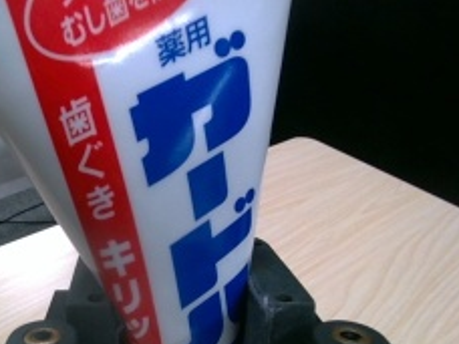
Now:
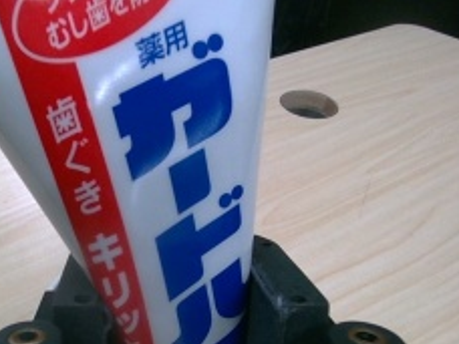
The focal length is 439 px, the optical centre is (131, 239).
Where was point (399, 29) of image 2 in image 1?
[298, 141]
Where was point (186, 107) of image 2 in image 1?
moved
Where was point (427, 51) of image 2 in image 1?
[317, 163]
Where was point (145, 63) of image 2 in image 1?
moved
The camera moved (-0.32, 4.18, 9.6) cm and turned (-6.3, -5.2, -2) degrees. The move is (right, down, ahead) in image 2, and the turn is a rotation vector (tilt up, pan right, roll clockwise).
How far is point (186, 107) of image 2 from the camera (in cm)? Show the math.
Match in image 1: it moved, so can't triangulate
Estimated depth ≈ 6.1 cm
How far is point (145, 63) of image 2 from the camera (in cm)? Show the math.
Match in image 1: it moved, so can't triangulate
Estimated depth ≈ 5.7 cm
